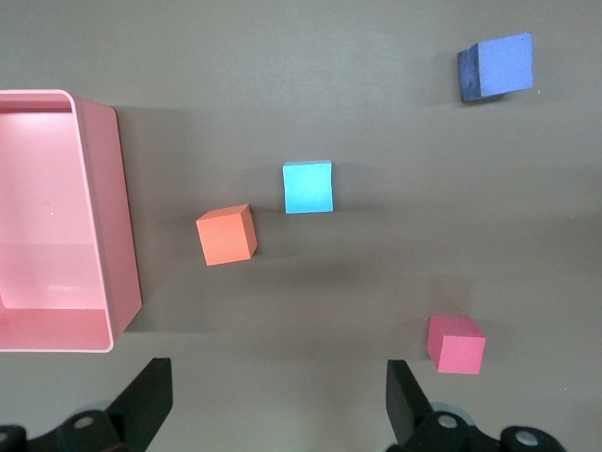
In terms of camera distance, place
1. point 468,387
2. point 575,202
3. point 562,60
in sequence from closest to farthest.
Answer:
point 562,60 < point 575,202 < point 468,387

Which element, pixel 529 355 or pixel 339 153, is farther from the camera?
pixel 529 355

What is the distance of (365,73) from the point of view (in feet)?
1.524

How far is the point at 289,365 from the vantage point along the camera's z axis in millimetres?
580

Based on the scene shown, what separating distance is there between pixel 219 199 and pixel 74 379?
1.314 ft

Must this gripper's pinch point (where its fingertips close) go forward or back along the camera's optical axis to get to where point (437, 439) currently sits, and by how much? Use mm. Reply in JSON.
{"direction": "back", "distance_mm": 67}

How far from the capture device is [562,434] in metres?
0.599

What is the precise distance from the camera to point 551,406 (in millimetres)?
586

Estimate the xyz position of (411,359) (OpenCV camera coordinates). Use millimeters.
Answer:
(169, 203, 571)

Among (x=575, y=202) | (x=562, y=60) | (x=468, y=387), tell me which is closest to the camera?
(x=562, y=60)

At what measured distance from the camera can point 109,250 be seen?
458mm

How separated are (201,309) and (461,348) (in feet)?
1.250

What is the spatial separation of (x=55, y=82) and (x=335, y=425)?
0.659 m

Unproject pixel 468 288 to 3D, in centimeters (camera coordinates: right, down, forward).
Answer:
(24.4, 8.6, 53.8)

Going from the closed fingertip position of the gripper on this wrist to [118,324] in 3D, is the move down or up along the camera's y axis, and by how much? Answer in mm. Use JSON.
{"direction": "down", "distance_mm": 61}

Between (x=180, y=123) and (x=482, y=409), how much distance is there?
0.641 m

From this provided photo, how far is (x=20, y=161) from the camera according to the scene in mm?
503

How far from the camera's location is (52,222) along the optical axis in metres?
0.525

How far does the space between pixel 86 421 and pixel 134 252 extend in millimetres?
472

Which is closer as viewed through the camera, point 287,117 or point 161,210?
point 287,117

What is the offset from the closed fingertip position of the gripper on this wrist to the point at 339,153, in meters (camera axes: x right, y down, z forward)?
(0.058, -0.166, 0.327)

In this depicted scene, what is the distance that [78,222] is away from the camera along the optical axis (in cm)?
52.4

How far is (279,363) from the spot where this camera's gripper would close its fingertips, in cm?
44.2

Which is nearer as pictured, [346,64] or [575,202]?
[346,64]

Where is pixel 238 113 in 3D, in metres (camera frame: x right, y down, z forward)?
(-0.087, -0.154, 0.482)

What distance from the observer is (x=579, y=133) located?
0.476 m

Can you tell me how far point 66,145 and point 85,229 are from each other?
4.69 inches
